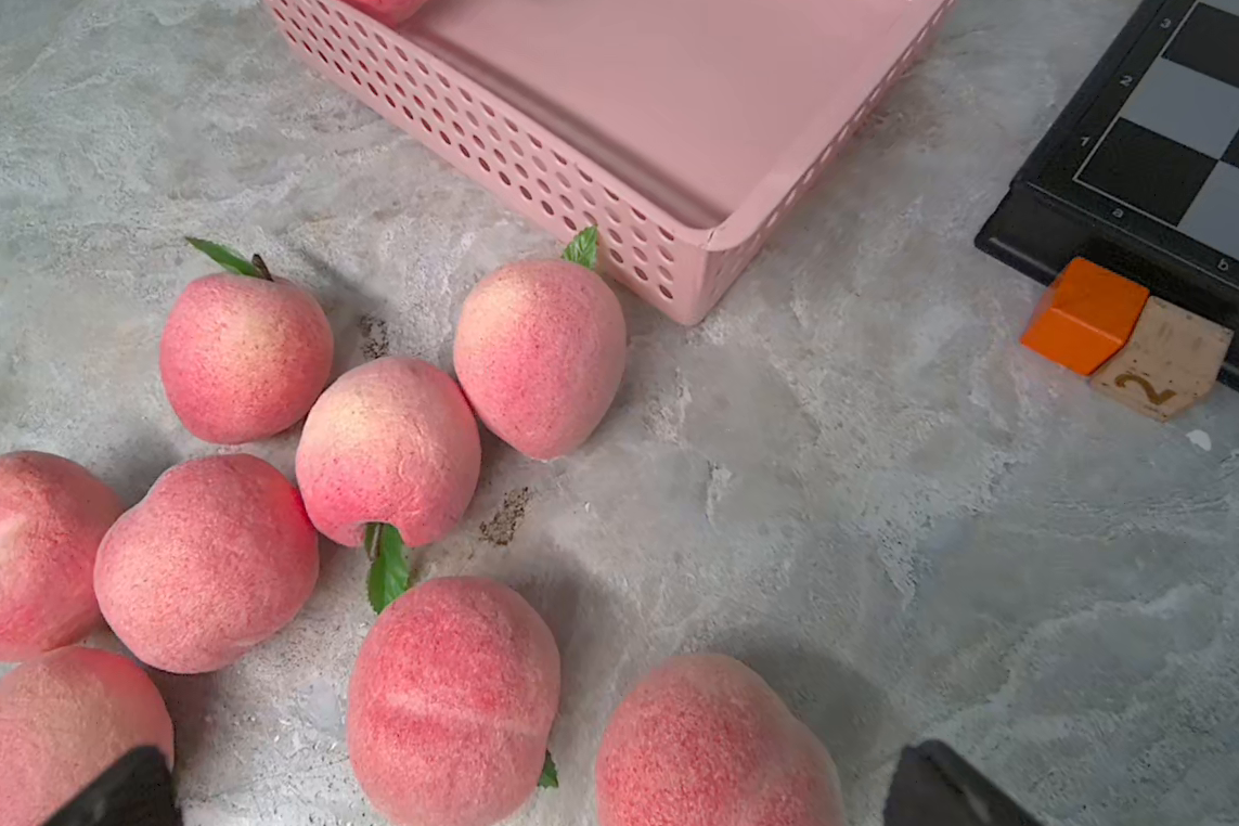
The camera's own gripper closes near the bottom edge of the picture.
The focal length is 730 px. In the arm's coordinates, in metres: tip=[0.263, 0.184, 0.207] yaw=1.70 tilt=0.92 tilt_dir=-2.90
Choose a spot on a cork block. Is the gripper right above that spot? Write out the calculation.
Cork block: pixel (1158, 371)
Where the gripper would land: (588, 759)
Error right in the picture ≈ 0.226 m
Error up in the picture ≈ 0.130 m
Picture right, in the arm's axes = (cos(yaw), sin(yaw)) = (cos(1.70), sin(1.70)) = (-0.129, 0.992)
Picture up, in the arm's axes = (-sin(yaw), cos(yaw)) = (-0.992, -0.129)
Move = error right × picture right + error up × picture up = 0.226 × (-0.129, 0.992) + 0.130 × (-0.992, -0.129) = (-0.158, 0.207) m
Goal = tip + move = (0.263, 0.184) + (-0.158, 0.207) = (0.105, 0.391) m
Distance to move = √((-0.158)² + 0.207²) = 0.260 m
Lined up (within 0.02 m)? 0.260 ≥ 0.02, so no
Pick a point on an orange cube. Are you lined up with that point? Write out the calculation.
Orange cube: pixel (1082, 317)
Where the gripper would land: (588, 759)
Error right in the picture ≈ 0.204 m
Error up in the picture ≈ 0.153 m
Picture right, in the arm's axes = (cos(yaw), sin(yaw)) = (cos(1.70), sin(1.70)) = (-0.129, 0.992)
Picture up, in the arm's axes = (-sin(yaw), cos(yaw)) = (-0.992, -0.129)
Move = error right × picture right + error up × picture up = 0.204 × (-0.129, 0.992) + 0.153 × (-0.992, -0.129) = (-0.178, 0.183) m
Goal = tip + move = (0.263, 0.184) + (-0.178, 0.183) = (0.085, 0.367) m
Distance to move = √((-0.178)² + 0.183²) = 0.255 m
Lined up (within 0.02 m)? 0.255 ≥ 0.02, so no
